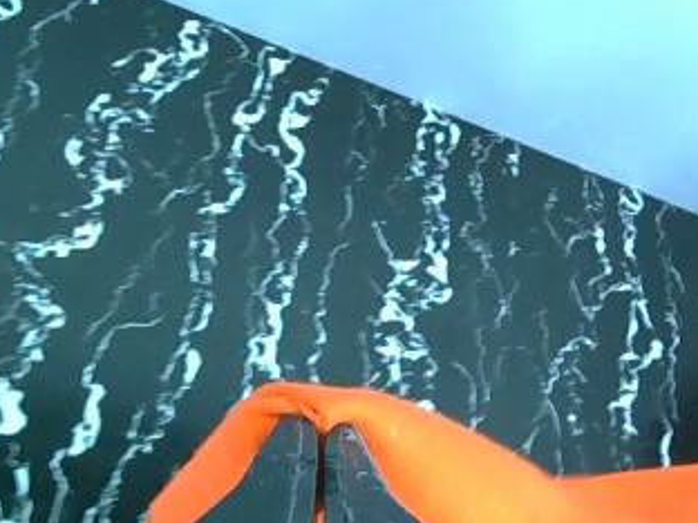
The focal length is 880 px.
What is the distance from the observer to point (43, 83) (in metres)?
0.70

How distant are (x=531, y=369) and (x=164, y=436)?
12.34 inches

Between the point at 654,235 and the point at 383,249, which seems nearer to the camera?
the point at 383,249

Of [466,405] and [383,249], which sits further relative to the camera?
[383,249]

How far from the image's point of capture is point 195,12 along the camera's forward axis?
796 mm

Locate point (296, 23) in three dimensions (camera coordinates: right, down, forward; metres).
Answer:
(-0.047, -0.209, 0.790)

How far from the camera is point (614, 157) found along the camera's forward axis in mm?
865

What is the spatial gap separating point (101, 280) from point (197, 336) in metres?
0.08

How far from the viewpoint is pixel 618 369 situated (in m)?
0.76

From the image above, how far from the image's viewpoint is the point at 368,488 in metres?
0.11

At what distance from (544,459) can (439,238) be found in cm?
20.9

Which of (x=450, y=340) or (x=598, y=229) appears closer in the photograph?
(x=450, y=340)

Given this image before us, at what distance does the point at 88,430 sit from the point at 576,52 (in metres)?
0.51

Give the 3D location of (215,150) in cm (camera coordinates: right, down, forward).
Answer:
(-10.9, -9.0, 72.4)

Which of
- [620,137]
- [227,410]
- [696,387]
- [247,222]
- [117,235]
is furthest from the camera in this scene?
[620,137]

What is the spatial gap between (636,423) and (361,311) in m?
0.26

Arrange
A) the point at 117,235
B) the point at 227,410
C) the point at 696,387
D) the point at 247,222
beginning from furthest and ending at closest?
the point at 696,387, the point at 247,222, the point at 117,235, the point at 227,410

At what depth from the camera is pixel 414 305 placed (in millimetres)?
717

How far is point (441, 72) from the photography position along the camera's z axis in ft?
2.66

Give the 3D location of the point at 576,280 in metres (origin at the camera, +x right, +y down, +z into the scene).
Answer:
(0.206, 0.018, 0.798)

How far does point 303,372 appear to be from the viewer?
647 mm

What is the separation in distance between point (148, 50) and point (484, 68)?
29.5cm

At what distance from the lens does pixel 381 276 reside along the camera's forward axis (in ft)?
2.36
